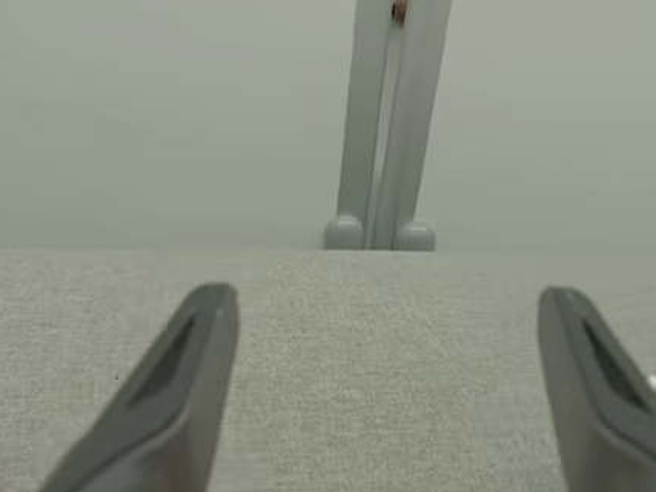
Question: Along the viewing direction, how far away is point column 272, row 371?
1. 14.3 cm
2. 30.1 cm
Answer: 2

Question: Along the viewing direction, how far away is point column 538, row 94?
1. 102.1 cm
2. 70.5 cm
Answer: 2

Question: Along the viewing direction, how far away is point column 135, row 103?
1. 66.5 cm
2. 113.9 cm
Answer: 1

